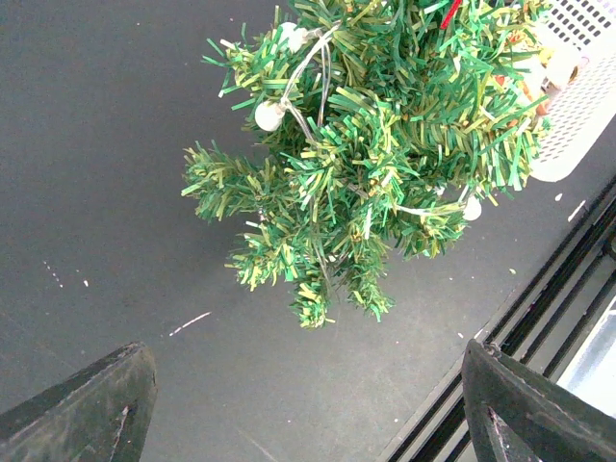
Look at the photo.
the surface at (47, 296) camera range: 13.3 inches
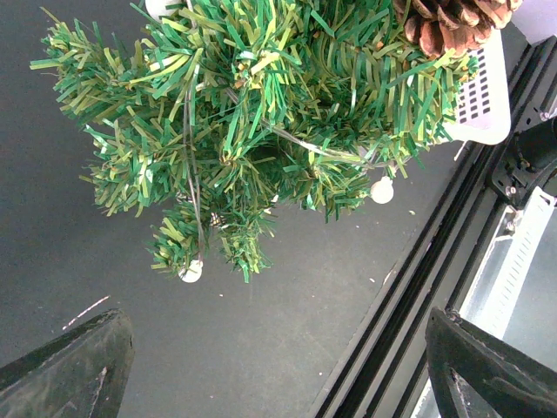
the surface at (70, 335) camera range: 2.9 inches
